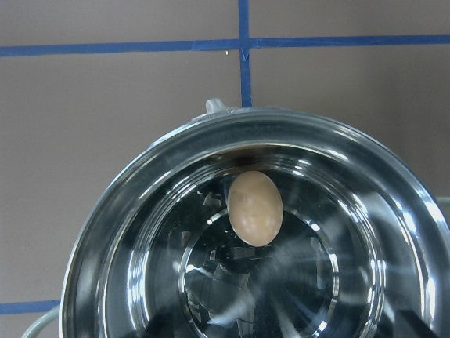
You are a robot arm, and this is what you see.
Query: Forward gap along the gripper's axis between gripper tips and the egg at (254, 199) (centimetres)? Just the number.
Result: 11.8
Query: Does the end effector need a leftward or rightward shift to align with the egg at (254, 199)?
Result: left
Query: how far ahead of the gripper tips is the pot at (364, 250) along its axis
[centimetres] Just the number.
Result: 12.5
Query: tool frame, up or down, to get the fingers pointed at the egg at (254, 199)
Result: up
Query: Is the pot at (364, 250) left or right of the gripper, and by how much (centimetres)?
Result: right 7.4
